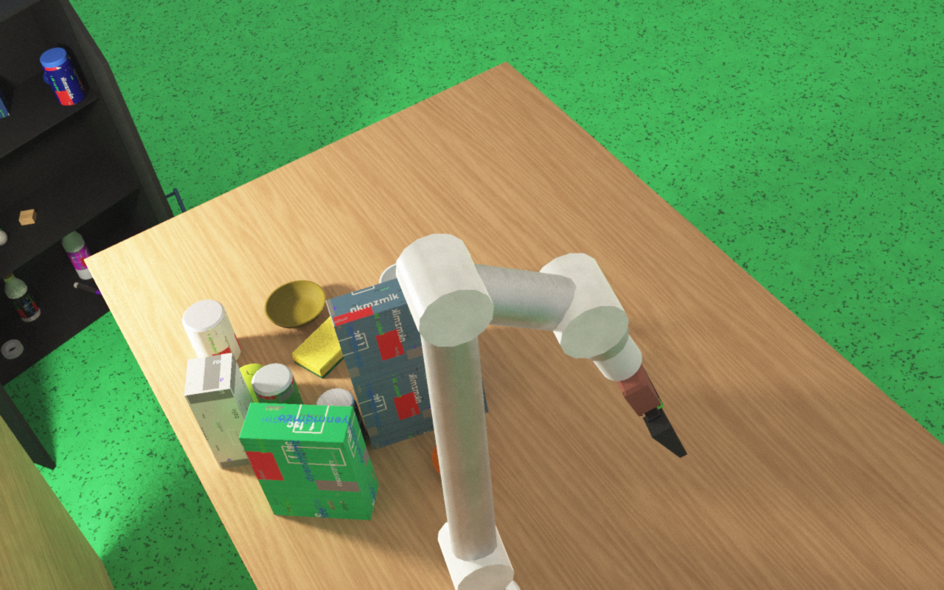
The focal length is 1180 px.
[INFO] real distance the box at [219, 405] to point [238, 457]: 0.14 metres.
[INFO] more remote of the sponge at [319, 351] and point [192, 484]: Point [192, 484].
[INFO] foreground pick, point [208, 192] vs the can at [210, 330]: The can at [210, 330].
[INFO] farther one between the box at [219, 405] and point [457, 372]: The box at [219, 405].
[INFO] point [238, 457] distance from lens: 1.89 metres.
